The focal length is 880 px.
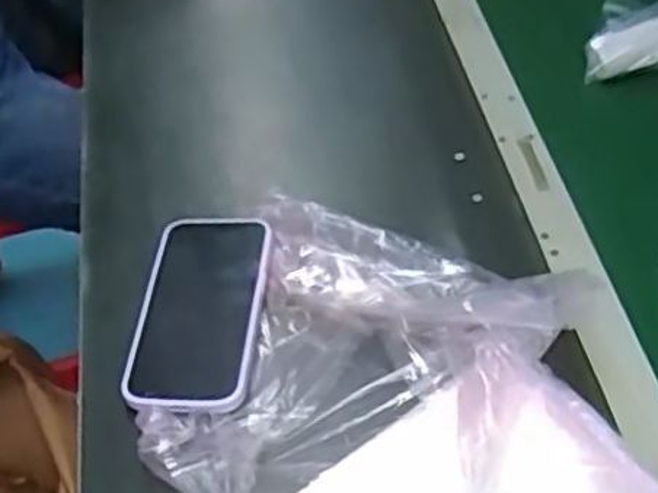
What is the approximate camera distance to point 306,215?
593 mm

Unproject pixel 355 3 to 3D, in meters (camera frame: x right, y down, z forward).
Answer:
(0.024, -0.212, 0.823)

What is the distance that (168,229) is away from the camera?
604mm

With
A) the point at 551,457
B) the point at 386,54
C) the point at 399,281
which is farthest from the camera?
the point at 386,54

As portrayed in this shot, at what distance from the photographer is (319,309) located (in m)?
0.555

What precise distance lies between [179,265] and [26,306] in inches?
44.15

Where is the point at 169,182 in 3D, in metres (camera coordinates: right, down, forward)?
(-0.117, -0.045, 0.658)

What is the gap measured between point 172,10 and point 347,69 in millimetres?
192

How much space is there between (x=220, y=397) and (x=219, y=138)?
24.5cm

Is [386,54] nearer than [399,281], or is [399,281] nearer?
[399,281]

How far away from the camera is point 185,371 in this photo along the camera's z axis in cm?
52.4

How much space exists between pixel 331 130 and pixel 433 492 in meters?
0.394

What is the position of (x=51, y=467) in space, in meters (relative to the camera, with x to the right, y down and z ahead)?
(-0.384, 0.307, 1.189)

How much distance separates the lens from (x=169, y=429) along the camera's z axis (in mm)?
492

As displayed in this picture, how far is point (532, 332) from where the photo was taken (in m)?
0.466

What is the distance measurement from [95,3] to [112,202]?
0.926 ft

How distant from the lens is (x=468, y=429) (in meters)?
0.415

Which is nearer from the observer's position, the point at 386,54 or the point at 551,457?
the point at 551,457

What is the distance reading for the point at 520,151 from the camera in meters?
0.649

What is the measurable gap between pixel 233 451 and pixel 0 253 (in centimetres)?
122.1

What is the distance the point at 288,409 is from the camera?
0.508 metres

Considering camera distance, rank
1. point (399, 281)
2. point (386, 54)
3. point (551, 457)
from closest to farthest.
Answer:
1. point (551, 457)
2. point (399, 281)
3. point (386, 54)
